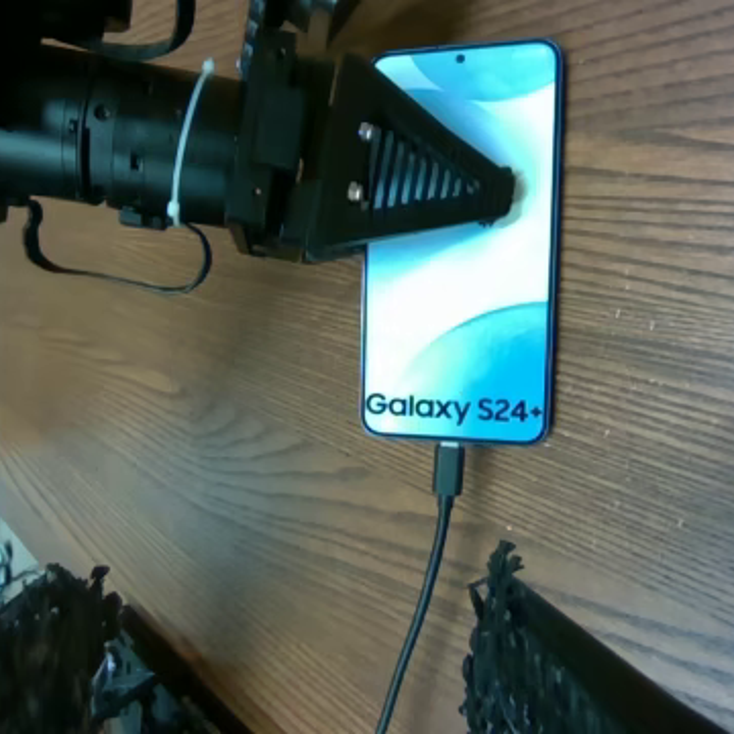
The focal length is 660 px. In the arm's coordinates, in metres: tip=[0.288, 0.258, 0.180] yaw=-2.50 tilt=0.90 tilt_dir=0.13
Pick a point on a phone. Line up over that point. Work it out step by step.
Phone: pixel (459, 282)
Going straight down, the gripper lands at: (713, 455)
Offset right in the image ≈ -0.091 m
Offset up in the image ≈ 0.063 m
Image right, in the arm's axes = (cos(yaw), sin(yaw)) = (cos(-2.50), sin(-2.50)) = (-0.801, -0.598)
Image up, in the arm's axes = (-sin(yaw), cos(yaw)) = (0.598, -0.801)
Move = offset right * image right + offset up * image up = -0.091 * (-0.801, -0.598) + 0.063 * (0.598, -0.801) = (0.111, 0.004) m
Goal = tip + move = (0.288, 0.258) + (0.111, 0.004) = (0.399, 0.262) m
Distance to move = sqrt(0.111^2 + 0.004^2) = 0.111 m
Lined up before the move (within 0.02 m)? 0.111 >= 0.02, so no
